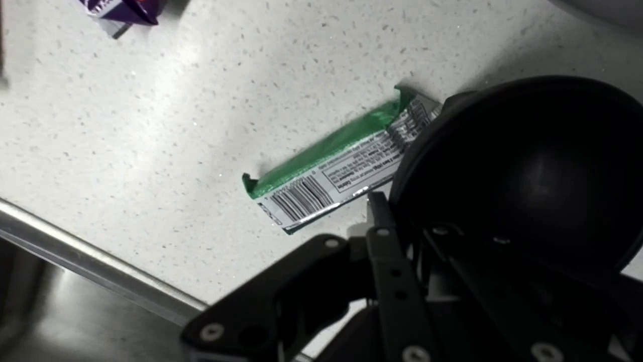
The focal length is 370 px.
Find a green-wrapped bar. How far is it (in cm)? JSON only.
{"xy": [331, 161], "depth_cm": 21.1}
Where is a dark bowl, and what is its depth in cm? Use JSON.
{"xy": [532, 165], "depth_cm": 17.7}
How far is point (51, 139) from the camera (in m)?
0.26
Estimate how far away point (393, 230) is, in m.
0.13
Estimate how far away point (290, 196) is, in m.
0.23
